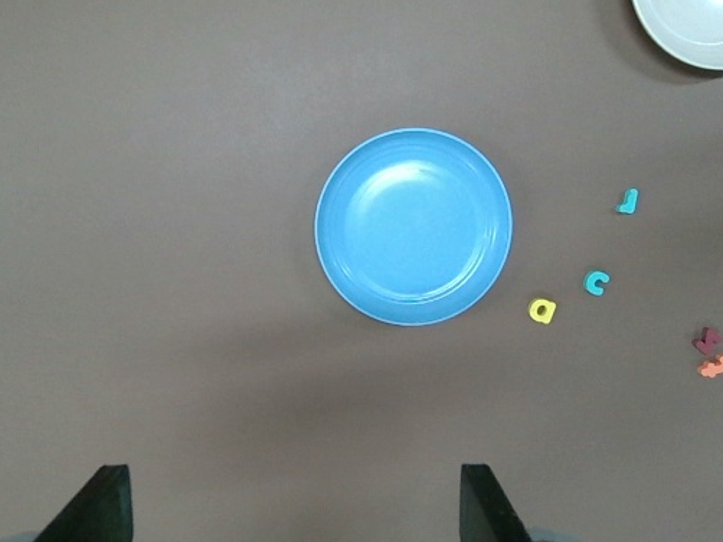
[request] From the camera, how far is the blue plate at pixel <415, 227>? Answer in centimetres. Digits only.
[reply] 57.7
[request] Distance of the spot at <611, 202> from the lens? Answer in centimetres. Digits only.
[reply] 59.0
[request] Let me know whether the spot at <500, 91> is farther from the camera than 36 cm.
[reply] yes
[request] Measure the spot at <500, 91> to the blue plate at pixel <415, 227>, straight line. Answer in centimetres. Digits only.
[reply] 16.0
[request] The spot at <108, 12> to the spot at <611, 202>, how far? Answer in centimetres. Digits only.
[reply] 54.4
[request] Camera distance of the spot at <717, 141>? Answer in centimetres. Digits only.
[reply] 58.5
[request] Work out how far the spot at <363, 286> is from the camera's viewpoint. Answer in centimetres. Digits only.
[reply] 57.8
